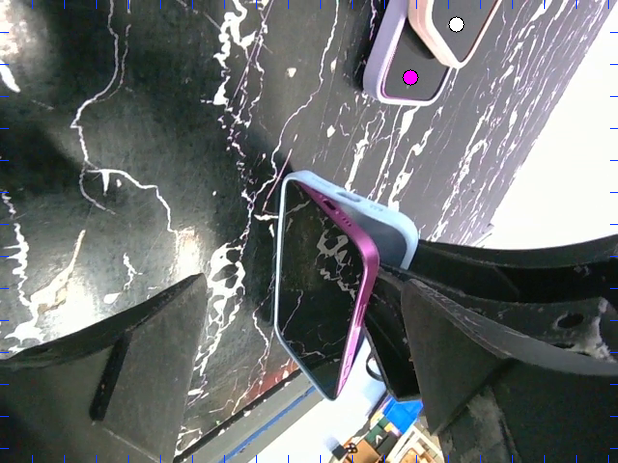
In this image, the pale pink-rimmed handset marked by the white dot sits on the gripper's right.
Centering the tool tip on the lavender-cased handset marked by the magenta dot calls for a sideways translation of 57 mm right.
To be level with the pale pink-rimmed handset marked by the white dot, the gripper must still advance 119 mm.
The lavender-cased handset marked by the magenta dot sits 209 mm from the camera.
